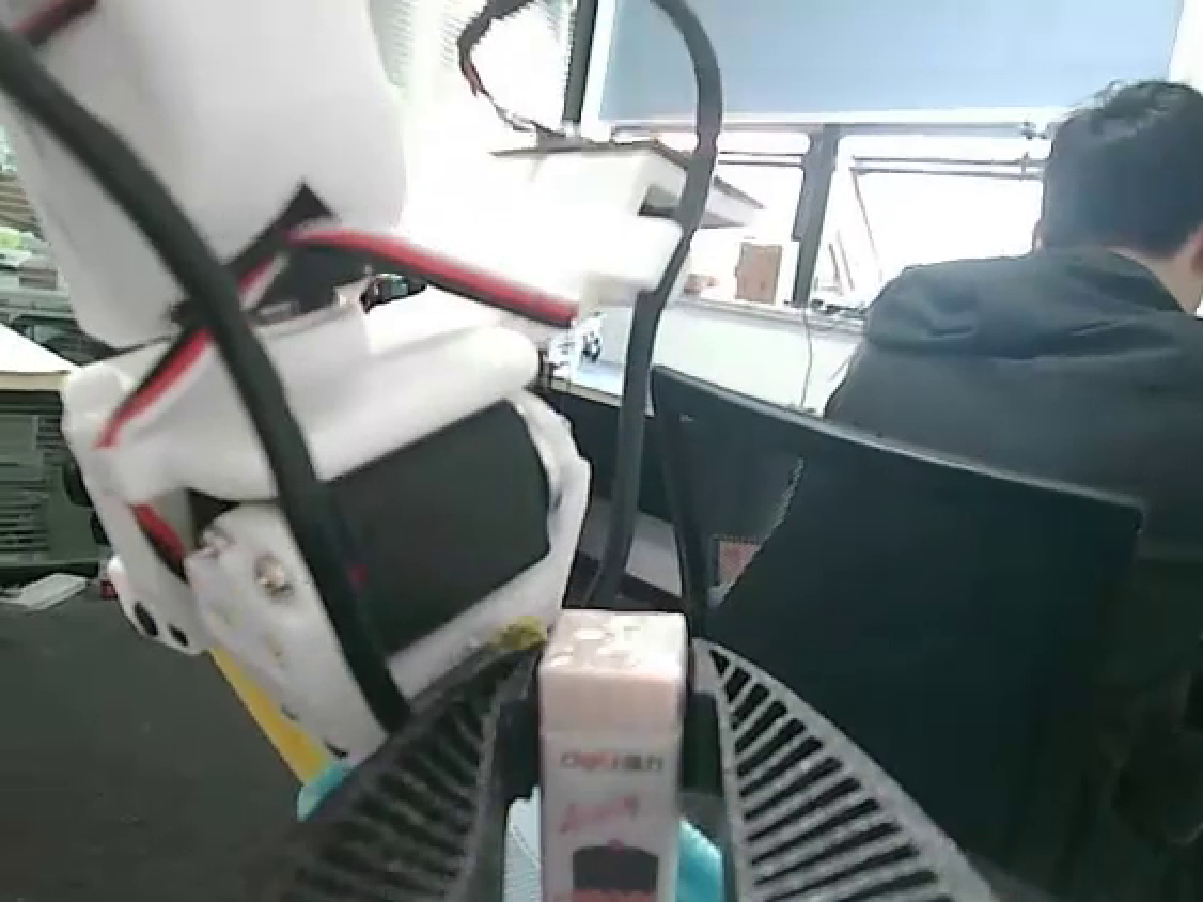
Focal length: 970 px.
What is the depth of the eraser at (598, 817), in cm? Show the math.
Real span ≈ 1.8 cm
Endpoints: (541, 815), (678, 821)
Apparent span = √((678 − 541)² + (821 − 815)²) = 137 px
Distance from the camera = focal length × real span / apparent span = 970 × 1.8 / 137 = 12.7 cm
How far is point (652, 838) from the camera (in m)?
0.130
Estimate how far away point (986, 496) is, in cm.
68.1
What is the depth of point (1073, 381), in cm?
80.3
